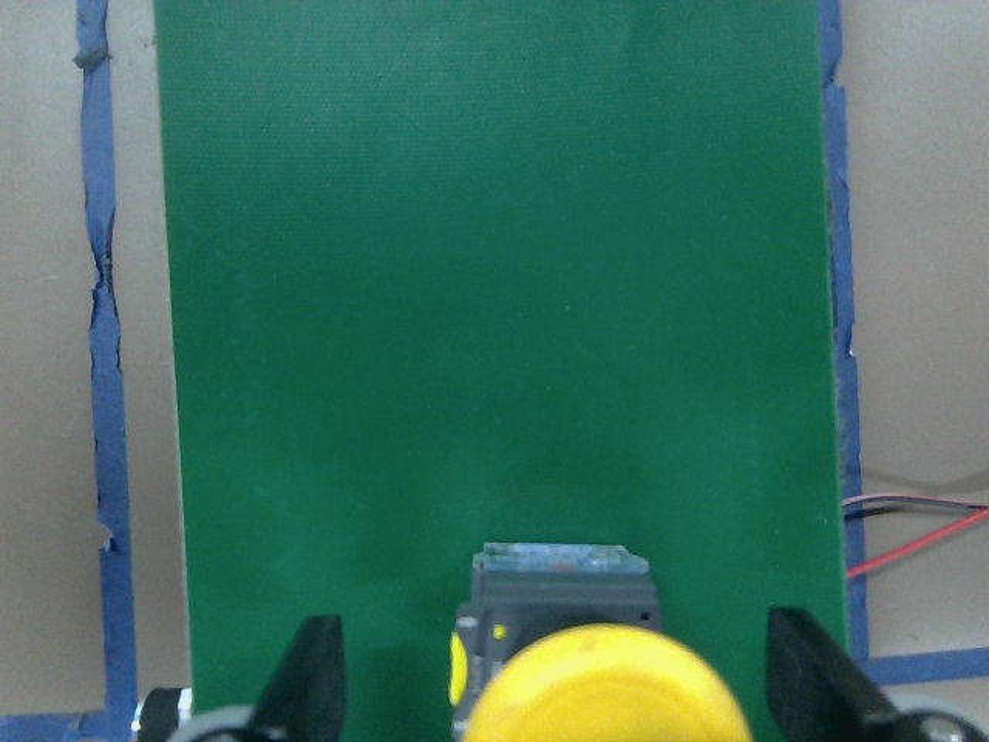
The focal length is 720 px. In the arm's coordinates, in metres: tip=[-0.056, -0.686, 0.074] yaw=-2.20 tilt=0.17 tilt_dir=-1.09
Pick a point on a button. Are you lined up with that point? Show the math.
Button: pixel (604, 680)
Where the gripper would land: (551, 631)
Offset right in the picture ≈ 0.004 m
Offset up in the picture ≈ 0.003 m
Picture right, in the arm's axes = (cos(yaw), sin(yaw)) = (cos(-2.20), sin(-2.20)) = (-0.589, -0.808)
Picture up, in the arm's axes = (-sin(yaw), cos(yaw)) = (0.808, -0.589)
Move = offset right · picture right + offset up · picture up = 0.004 · (-0.589, -0.808) + 0.003 · (0.808, -0.589) = (0.000, -0.005) m
Goal = tip + move = (-0.056, -0.686) + (0.000, -0.005) = (-0.056, -0.691) m
Length of the move = √(0.000² + (-0.005)²) = 0.005 m
Lined up (within 0.02 m)? 0.005 < 0.02, so yes
